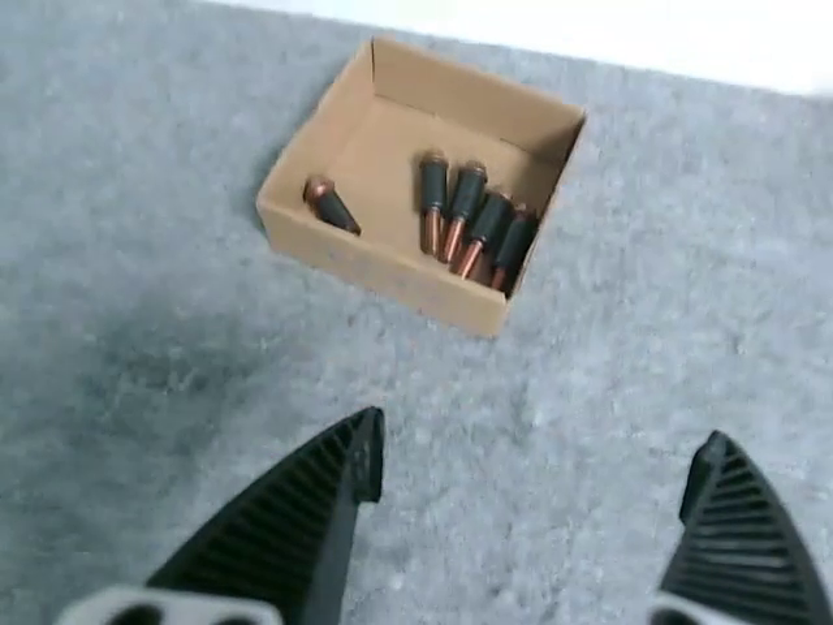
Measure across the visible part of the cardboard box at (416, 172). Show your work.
True size ≈ 16.1 cm
Endpoints: (370, 288), (459, 65)
Size in the image = sqrt((459 - 370)^2 + (288 - 65)^2) = 240 px
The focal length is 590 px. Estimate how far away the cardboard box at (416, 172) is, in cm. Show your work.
Distance = focal length * true size / size in the image = 590 * 16.1 / 240 = 39.6 cm
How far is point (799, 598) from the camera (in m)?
0.074
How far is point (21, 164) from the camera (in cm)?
38.6
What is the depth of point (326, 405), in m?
0.328
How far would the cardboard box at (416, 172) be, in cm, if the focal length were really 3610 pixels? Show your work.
Distance = focal length * true size / size in the image = 3610 * 16.1 / 240 = 242.2 cm
